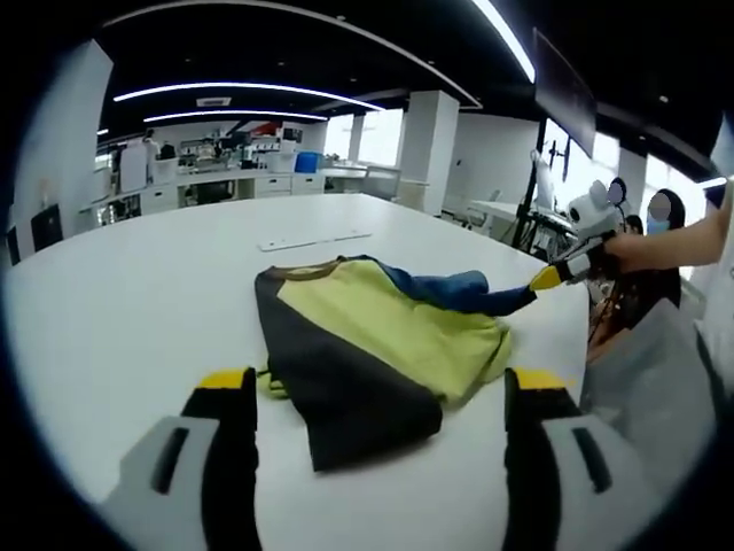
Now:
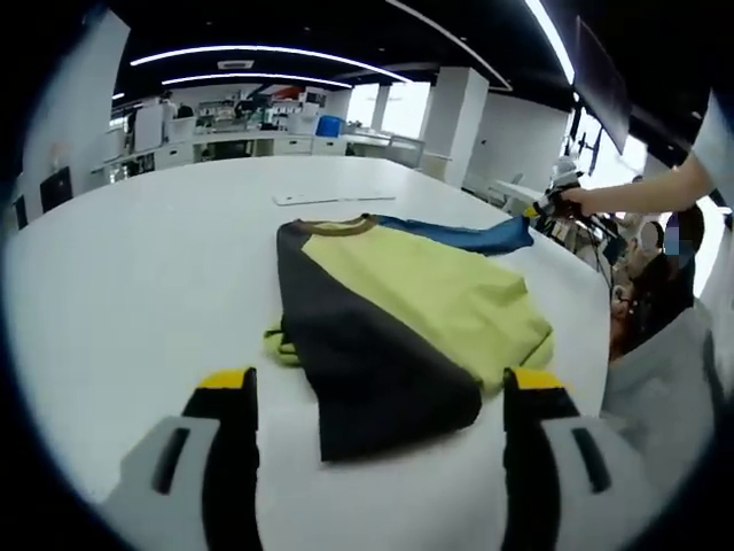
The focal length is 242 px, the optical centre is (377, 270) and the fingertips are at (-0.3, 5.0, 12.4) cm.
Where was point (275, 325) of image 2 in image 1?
[263, 366]
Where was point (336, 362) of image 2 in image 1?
[318, 391]
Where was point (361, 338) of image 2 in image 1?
[337, 369]
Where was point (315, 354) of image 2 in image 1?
[299, 386]
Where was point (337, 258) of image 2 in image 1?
[309, 301]
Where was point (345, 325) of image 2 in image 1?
[322, 360]
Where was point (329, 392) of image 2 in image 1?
[315, 416]
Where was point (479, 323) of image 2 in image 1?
[440, 346]
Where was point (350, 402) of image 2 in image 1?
[334, 422]
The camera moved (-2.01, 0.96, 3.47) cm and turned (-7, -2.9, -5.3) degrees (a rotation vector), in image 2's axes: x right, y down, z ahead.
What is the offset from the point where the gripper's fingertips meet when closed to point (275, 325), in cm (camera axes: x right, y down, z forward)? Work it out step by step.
Same point in image 1: (263, 366)
Lens distortion: too large to triangulate
Depth by eye: about 18.0 cm
Right of the camera: about -8.3 cm
Down from the camera: about 4.5 cm
Offset = (right, down, depth) - fingertips = (-8.3, 4.5, 18.0) - (-0.3, 5.0, 12.4) = (-8.0, -0.5, 5.6) cm
Is that point where the fingertips would close? no
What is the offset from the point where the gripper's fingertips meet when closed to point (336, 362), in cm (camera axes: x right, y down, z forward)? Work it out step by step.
Same point in image 1: (318, 391)
Lens distortion: too large to triangulate
Depth by eye: about 15.5 cm
Right of the camera: about -2.8 cm
Down from the camera: about 6.3 cm
Offset = (right, down, depth) - fingertips = (-2.8, 6.3, 15.5) - (-0.3, 5.0, 12.4) = (-2.5, 1.3, 3.1) cm
Is that point where the fingertips would close? no
